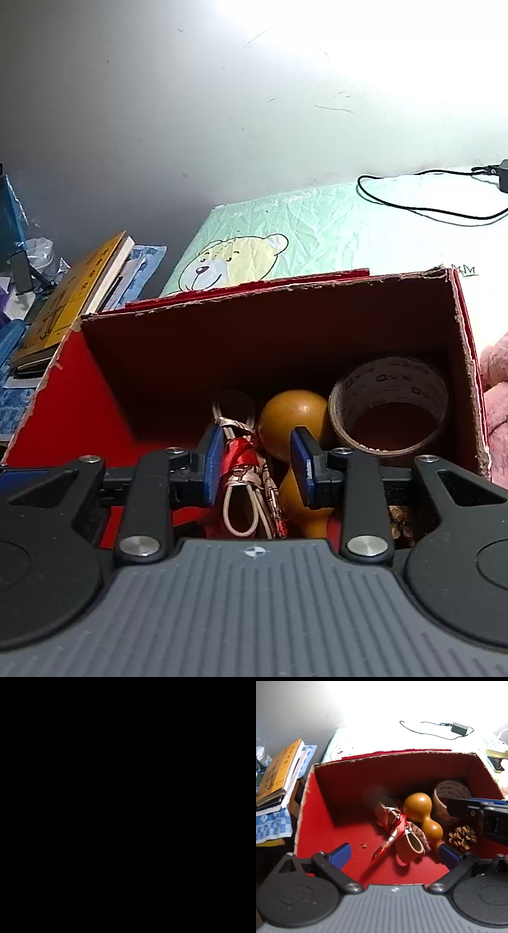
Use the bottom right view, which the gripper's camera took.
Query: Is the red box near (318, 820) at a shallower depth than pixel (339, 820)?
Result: yes
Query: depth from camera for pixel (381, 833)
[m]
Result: 0.284 m
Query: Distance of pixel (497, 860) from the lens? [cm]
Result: 6.4 cm
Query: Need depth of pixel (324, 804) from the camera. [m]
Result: 0.256 m
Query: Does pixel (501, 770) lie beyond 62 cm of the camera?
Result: no
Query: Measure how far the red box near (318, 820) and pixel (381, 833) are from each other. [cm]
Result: 12.5 cm
